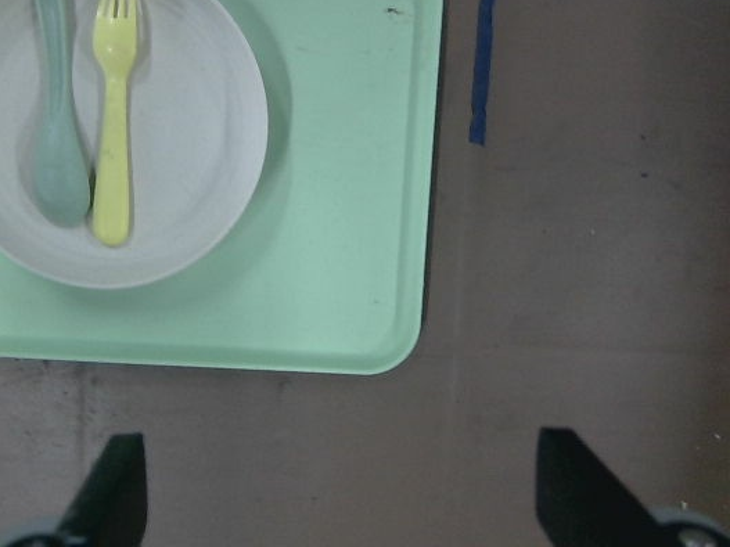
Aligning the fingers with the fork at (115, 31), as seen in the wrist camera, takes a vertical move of 147 mm up.
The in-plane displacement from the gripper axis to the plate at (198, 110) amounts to 70 mm left and 101 mm up.
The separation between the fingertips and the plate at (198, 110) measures 281 mm.
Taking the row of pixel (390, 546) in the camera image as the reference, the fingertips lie above it.
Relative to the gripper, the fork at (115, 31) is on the left.
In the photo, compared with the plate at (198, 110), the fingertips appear lower.
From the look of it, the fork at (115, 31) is 381 mm from the camera.
